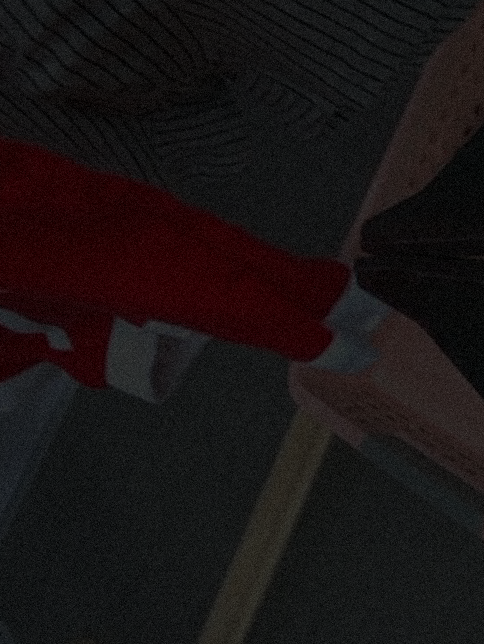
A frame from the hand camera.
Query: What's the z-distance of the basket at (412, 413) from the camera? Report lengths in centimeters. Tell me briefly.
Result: Depth: 49.2 cm.
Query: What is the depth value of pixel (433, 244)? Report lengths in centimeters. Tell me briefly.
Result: Somewhere near 10.1 cm.
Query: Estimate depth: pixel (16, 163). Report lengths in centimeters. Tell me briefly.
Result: 15.1 cm.
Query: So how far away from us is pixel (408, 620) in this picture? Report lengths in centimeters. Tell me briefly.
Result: Close to 49.1 cm.
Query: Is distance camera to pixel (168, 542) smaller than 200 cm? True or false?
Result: true
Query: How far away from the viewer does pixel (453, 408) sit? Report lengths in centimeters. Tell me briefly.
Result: Depth: 48.1 cm.
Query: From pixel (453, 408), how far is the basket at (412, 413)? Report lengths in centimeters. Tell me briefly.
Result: Approximately 2.6 cm.
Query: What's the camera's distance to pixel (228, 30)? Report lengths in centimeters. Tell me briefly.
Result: Close to 28.3 cm.
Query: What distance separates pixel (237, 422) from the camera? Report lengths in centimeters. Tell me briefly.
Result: Approximately 59.8 cm.
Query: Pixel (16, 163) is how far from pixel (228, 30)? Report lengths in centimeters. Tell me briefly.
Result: Close to 15.9 cm.
